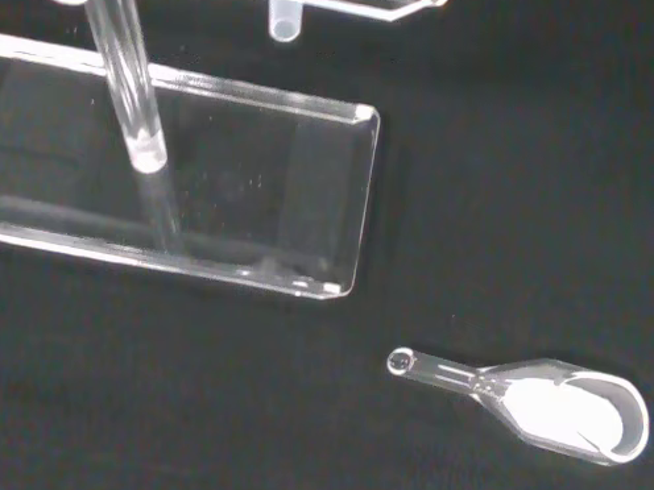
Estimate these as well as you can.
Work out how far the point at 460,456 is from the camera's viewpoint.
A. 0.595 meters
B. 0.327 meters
B
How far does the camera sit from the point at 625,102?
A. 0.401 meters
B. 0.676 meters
A
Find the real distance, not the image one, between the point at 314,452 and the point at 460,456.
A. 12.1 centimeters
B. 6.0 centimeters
B
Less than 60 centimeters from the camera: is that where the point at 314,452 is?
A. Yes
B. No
A
